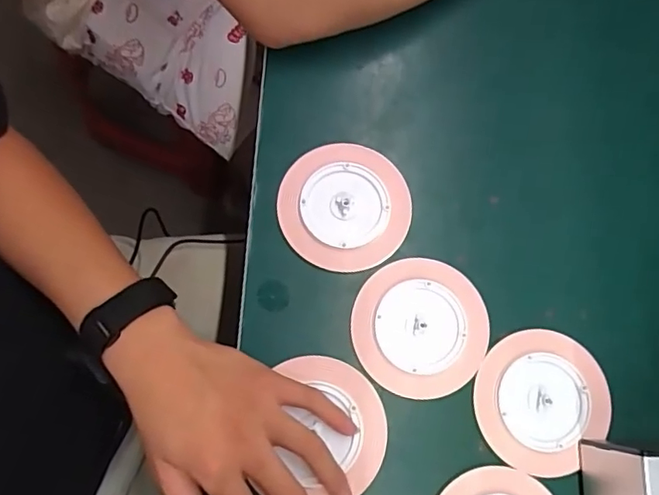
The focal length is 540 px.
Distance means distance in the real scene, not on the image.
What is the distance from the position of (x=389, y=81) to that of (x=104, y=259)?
26.5 centimetres

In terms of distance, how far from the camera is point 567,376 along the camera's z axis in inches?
15.37

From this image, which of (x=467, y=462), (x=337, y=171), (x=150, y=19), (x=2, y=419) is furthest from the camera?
(x=150, y=19)

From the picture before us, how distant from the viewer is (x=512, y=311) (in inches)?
15.94

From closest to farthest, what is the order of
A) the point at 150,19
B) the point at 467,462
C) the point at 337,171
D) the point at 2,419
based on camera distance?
the point at 2,419 < the point at 467,462 < the point at 337,171 < the point at 150,19

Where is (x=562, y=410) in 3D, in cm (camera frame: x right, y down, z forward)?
(17.0, 11.9, 38.5)

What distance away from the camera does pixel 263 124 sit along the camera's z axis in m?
0.432

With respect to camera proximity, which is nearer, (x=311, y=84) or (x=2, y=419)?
(x=2, y=419)

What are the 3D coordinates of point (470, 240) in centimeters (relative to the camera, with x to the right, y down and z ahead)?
(11.2, -0.5, 41.9)

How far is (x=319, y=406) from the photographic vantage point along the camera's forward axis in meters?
0.364

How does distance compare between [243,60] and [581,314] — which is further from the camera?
[243,60]

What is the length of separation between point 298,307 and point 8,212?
0.212 metres

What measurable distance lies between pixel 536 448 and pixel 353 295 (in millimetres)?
171

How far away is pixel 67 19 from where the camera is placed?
63.7cm

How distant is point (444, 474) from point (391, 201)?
20.4 cm

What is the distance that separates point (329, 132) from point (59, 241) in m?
0.215

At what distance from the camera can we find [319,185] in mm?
417

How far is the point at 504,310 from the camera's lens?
1.329 ft

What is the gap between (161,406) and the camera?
1.119 ft

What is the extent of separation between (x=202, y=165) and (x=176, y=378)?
75.4cm

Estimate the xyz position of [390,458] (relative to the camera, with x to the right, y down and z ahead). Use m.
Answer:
(0.043, 0.148, 0.377)

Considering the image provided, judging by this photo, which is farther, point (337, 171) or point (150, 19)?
point (150, 19)

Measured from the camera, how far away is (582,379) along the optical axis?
0.390 meters
